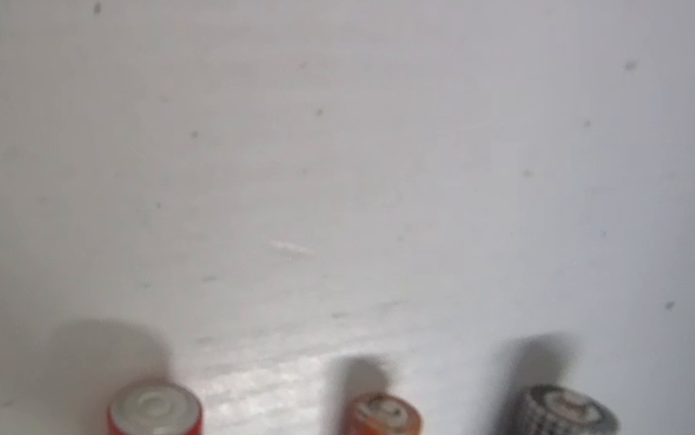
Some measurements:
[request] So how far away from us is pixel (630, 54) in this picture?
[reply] 3.7 in
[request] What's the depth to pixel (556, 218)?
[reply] 3.9 in
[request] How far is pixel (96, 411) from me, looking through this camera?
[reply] 2.9 in
